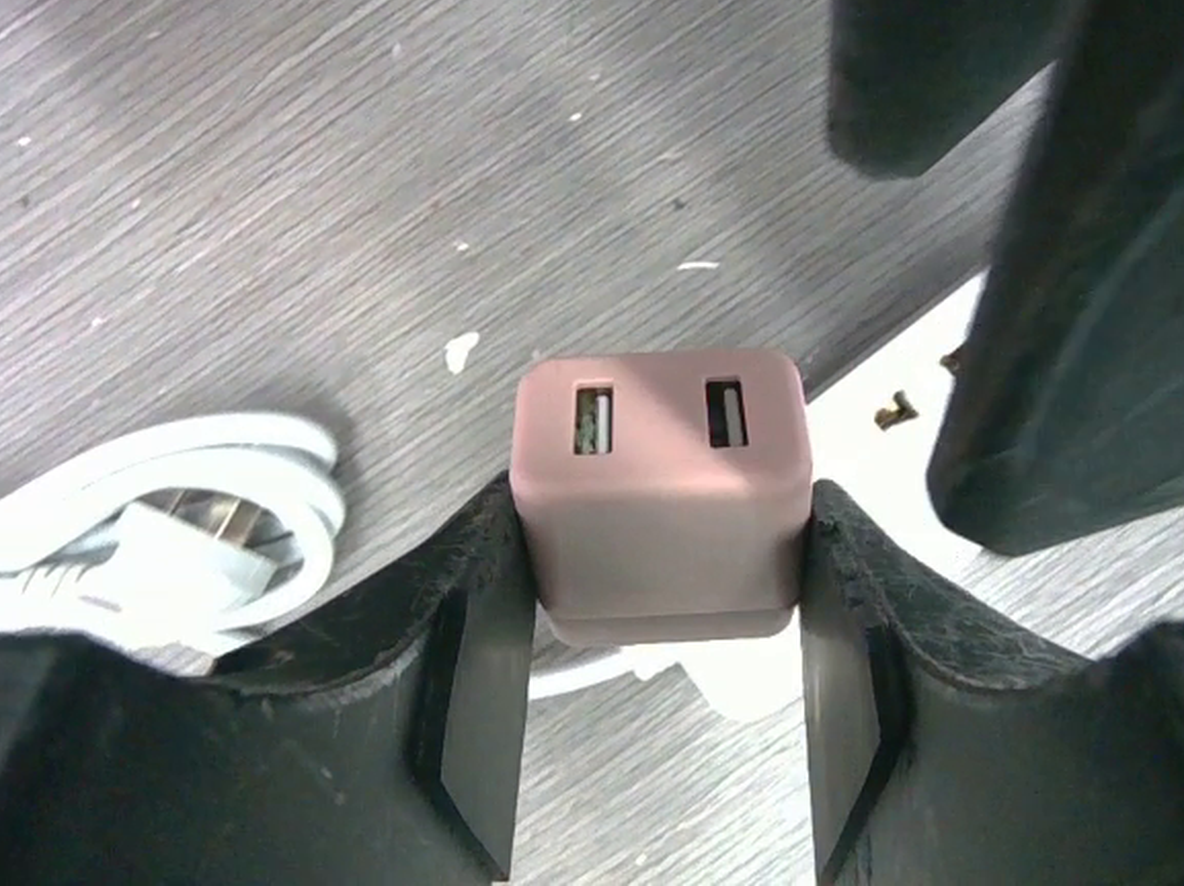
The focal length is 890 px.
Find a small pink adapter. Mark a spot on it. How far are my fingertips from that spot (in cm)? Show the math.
Where the fingertips would meet: at (661, 506), depth ~ 14.9 cm
Small pink adapter: at (661, 435), depth ~ 11.7 cm
Forward = object depth - fingertip depth = 11.7 - 14.9 = -3.2 cm
Right of the fingertips ~ 0.0 cm
Down from the fingertips ~ -1.3 cm
Straight-line distance = sqrt(forward**2 + right**2 + down**2) = sqrt((-3.2)**2 + 0.0**2 + (-1.3)**2) = 3.5 cm
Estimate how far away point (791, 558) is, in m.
0.123
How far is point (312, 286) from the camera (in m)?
0.230
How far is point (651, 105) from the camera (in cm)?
23.0
